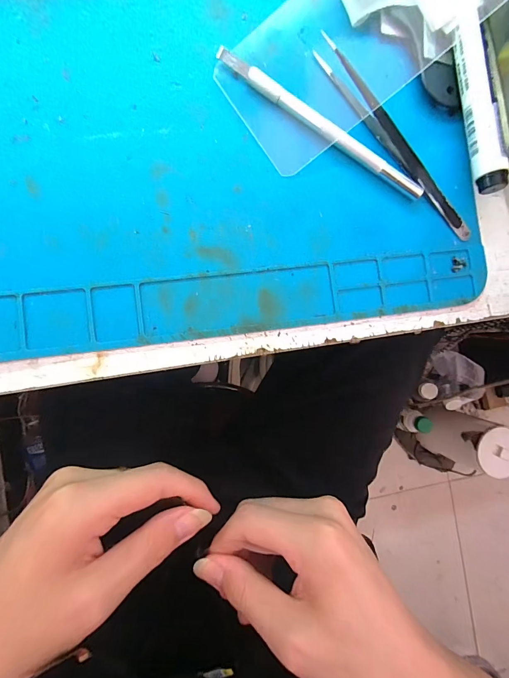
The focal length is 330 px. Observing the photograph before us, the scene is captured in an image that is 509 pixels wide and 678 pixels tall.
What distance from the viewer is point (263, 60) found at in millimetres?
178

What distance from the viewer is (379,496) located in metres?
1.030

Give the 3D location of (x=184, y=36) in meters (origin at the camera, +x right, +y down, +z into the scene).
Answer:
(-0.037, -0.162, 0.175)

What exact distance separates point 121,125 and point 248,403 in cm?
35.7

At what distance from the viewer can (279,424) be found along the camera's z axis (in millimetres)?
450

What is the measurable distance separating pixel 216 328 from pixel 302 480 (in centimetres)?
32.7

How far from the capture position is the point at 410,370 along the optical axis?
40.6cm

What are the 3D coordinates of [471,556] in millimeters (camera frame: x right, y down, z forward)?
(699, 704, 1057)

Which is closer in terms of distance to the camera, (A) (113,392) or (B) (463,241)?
(B) (463,241)

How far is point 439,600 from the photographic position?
1.034 m

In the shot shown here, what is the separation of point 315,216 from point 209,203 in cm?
5.7

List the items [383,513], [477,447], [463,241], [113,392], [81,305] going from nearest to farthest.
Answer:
[81,305], [463,241], [113,392], [477,447], [383,513]

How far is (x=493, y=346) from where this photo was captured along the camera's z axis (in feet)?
2.644

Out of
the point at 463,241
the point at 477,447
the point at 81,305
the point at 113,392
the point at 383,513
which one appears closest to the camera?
the point at 81,305

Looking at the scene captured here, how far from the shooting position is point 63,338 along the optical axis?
163 mm

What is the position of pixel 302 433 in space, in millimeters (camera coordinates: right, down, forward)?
(65, 127, 438)

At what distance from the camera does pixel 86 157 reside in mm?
168

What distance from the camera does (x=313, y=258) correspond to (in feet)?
0.582

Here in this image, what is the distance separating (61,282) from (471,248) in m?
0.223

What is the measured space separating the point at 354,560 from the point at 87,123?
0.267 m

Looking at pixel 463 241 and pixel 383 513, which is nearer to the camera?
pixel 463 241

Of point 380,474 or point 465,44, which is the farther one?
point 380,474

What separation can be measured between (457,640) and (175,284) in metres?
1.474
